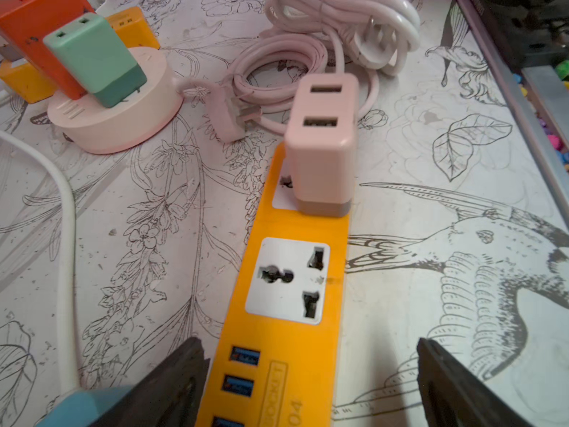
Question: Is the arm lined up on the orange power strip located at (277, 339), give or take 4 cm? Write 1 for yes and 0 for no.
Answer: 1

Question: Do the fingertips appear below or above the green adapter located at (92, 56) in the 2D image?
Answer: Below

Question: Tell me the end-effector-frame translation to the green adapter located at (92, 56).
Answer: Left by 15.4 cm; up by 10.3 cm; forward by 13.7 cm

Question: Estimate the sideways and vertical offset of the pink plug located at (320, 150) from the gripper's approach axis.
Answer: Right by 0.3 cm; up by 6.2 cm

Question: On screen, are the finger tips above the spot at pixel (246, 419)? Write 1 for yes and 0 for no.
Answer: 1

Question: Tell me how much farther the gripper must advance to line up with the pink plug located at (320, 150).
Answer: About 4.6 cm

